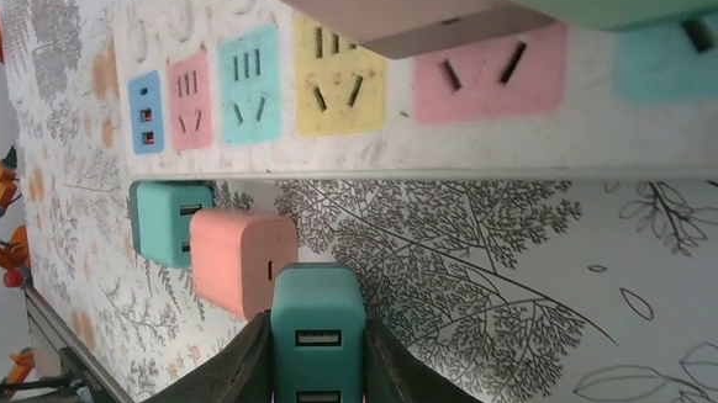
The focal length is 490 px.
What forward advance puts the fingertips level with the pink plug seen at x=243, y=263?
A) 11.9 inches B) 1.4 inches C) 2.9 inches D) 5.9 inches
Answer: B
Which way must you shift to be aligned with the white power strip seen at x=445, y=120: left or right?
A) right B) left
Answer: A
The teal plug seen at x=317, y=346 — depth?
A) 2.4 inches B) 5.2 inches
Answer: B
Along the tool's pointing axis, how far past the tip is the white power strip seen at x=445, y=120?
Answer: 0.4 inches
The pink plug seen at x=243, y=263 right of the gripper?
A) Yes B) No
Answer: B
